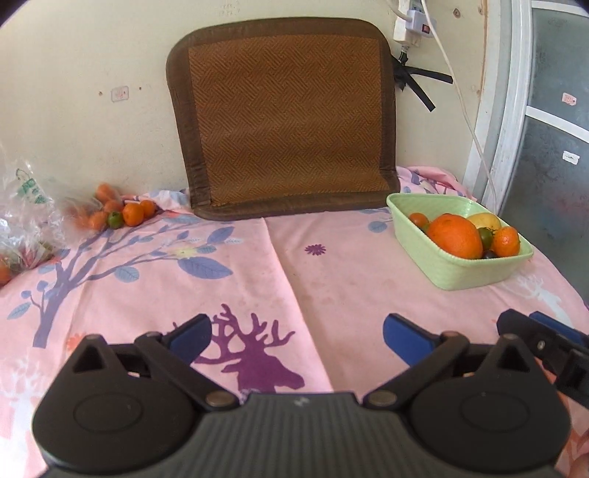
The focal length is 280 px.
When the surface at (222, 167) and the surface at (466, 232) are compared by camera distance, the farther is the surface at (222, 167).
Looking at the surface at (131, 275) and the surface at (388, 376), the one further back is the surface at (131, 275).
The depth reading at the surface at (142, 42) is 28.0 cm.
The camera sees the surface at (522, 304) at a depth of 24.6 cm.
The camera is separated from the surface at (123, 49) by 27.4 cm.
